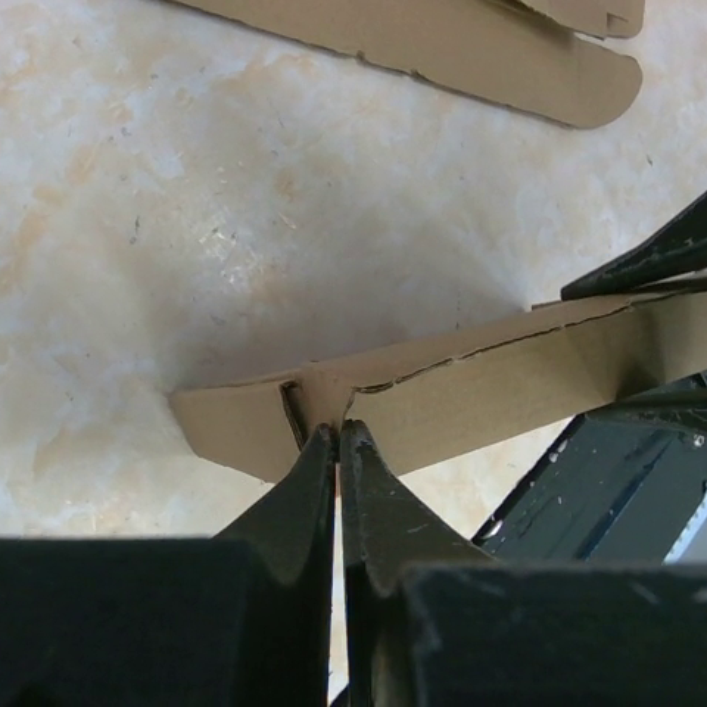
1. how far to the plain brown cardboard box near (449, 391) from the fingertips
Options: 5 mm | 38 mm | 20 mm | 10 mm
38 mm
